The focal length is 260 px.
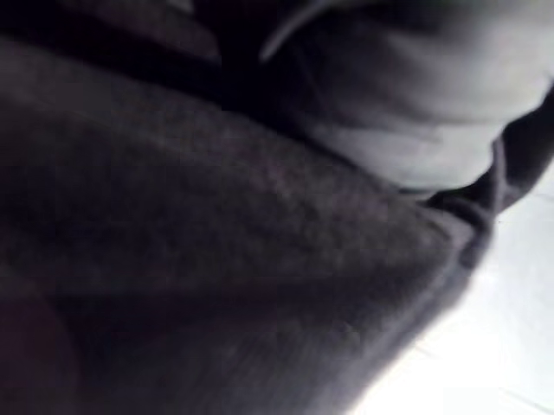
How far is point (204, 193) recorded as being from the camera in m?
0.067

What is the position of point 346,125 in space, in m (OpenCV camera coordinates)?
(0.016, -0.022, 0.065)

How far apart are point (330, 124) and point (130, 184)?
0.164 ft

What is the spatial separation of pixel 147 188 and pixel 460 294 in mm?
90

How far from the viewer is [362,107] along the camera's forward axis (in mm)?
61

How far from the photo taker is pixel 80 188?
0.056 m

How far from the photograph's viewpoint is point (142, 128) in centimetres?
6.1

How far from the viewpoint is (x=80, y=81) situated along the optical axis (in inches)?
2.43

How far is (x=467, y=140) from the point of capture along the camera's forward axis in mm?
64

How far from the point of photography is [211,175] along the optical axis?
67mm

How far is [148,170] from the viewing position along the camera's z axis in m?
0.062

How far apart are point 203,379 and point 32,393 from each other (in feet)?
0.084

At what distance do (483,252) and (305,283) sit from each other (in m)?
0.063

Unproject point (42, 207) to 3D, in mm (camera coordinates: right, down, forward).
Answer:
(-48, -2, 52)

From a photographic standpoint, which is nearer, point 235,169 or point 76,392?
point 76,392

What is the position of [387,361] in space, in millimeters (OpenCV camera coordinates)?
(25, 35, 64)

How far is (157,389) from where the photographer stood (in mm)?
45

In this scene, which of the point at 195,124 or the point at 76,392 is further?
the point at 195,124
